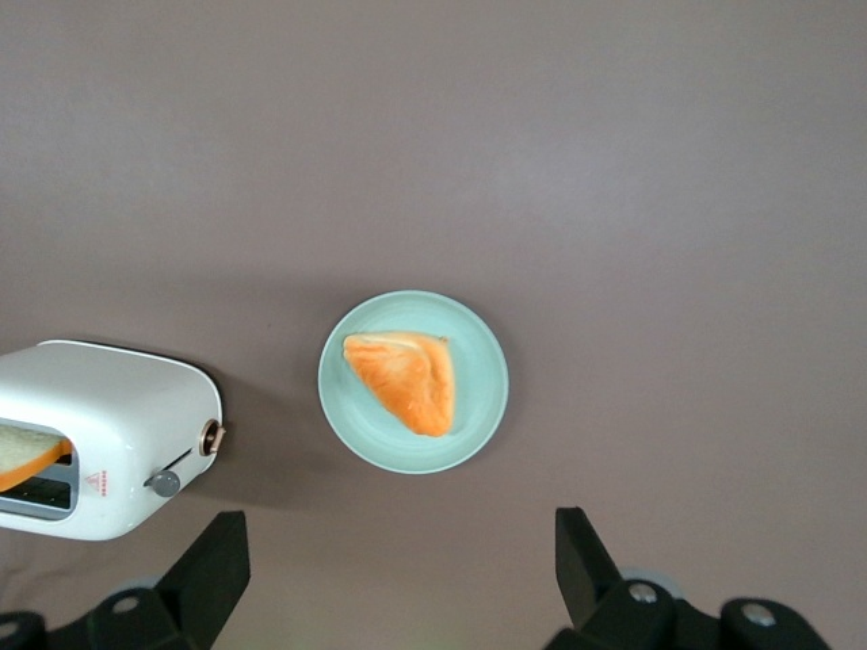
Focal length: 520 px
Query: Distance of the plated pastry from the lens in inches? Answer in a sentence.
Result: It's 20.6 in away.
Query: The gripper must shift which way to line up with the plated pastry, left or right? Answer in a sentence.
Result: I'm going with left.
